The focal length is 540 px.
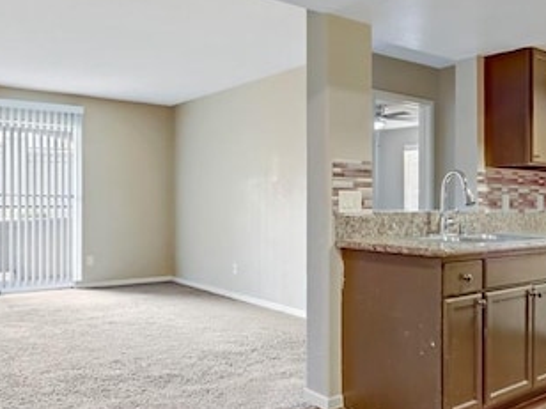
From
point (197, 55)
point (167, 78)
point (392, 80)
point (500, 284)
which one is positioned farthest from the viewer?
point (167, 78)

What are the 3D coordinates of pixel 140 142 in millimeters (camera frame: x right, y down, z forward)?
(-1761, -825, 7100)

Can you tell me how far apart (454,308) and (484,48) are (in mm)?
1934

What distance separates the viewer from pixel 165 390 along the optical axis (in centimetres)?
311

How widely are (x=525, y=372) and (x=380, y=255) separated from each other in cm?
98

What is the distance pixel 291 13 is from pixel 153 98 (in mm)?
3507

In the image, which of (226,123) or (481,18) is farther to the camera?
(226,123)

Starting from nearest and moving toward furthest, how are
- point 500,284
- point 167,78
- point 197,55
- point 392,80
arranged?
1. point 500,284
2. point 392,80
3. point 197,55
4. point 167,78

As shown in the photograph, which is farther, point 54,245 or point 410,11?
point 54,245

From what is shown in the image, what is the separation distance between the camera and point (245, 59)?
4.94 metres

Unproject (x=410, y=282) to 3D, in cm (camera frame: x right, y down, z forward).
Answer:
(63, 36, 251)

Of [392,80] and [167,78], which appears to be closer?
[392,80]

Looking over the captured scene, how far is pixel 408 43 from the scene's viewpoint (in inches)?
132

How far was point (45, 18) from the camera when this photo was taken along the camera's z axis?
12.5 ft

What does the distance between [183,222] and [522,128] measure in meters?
4.62

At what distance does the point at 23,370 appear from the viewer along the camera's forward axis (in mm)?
3454

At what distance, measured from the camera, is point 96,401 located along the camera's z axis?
2.93m

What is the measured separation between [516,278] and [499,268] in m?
0.17

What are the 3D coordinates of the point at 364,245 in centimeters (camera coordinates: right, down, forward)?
(45, 20, 271)

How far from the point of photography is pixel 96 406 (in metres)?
2.86

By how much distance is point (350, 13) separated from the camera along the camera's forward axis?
2.81 metres

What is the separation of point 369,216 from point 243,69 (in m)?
2.89

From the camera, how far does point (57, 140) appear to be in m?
6.48
